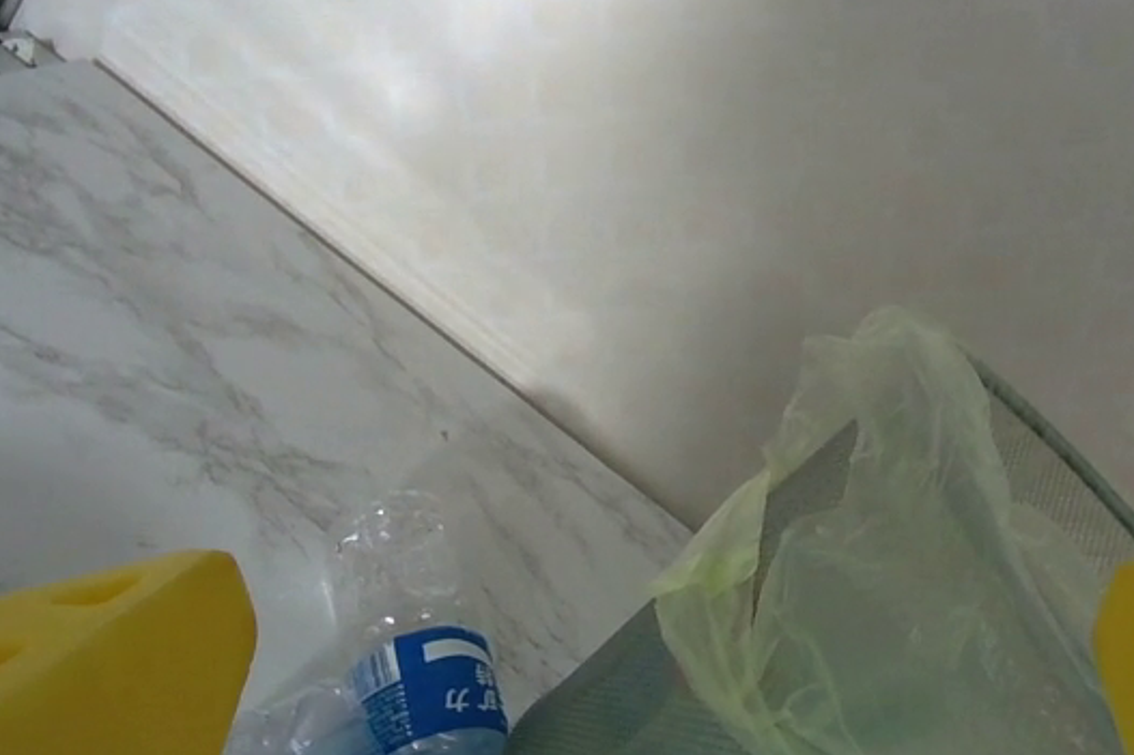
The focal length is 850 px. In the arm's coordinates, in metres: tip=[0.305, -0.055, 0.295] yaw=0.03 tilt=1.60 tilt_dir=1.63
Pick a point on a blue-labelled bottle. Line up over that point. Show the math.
Blue-labelled bottle: pixel (424, 687)
Where the gripper would land: below the picture
Error right in the picture ≈ 0.069 m
Error up in the picture ≈ 0.164 m
Picture right, in the arm's axes = (cos(yaw), sin(yaw)) = (cos(0.03), sin(0.03)) = (1.000, 0.030)
Picture up, in the arm's axes = (-sin(yaw), cos(yaw)) = (-0.030, 1.000)
Move = error right × picture right + error up × picture up = 0.069 × (1.000, 0.030) + 0.164 × (-0.030, 1.000) = (0.064, 0.166) m
New position = tip + move = (0.305, -0.055) + (0.064, 0.166) = (0.369, 0.111) m
Length of the move = √(0.064² + 0.166²) = 0.178 m
Already lined up (within 0.02 m)? 0.178 ≥ 0.02, so no
